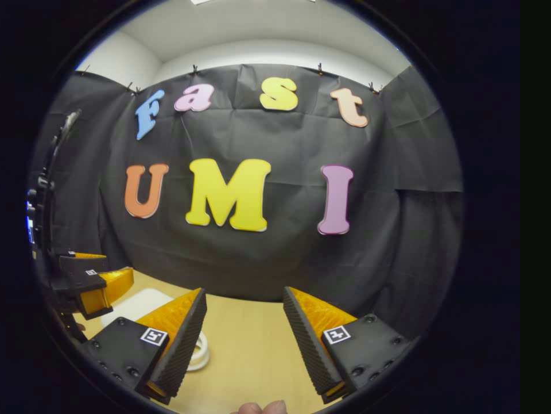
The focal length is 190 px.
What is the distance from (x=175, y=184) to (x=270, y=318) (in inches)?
32.58

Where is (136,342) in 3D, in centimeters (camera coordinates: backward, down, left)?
(-4.5, 7.1, 6.1)

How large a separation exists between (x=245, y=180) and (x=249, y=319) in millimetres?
664

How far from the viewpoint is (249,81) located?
81.4cm

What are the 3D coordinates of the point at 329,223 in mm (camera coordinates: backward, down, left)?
(-791, 74, -235)

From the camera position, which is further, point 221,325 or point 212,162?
point 212,162

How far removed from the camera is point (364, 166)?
820mm

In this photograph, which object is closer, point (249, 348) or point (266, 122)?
point (249, 348)

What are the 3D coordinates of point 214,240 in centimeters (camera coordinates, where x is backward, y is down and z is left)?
(-78.6, 16.6, 26.6)

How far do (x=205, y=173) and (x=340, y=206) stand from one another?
0.625 meters

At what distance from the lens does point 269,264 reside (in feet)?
2.572

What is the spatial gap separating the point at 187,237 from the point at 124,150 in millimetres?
802

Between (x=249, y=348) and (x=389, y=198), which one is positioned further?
(x=389, y=198)

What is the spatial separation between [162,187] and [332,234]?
86.1cm

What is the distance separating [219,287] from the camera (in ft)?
2.625

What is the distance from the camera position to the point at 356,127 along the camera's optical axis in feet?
2.739

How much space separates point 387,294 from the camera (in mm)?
856

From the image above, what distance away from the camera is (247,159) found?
803 mm

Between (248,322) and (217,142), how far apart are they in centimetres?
90.7

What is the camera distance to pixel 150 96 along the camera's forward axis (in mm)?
881

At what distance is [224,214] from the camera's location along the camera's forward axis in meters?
0.789
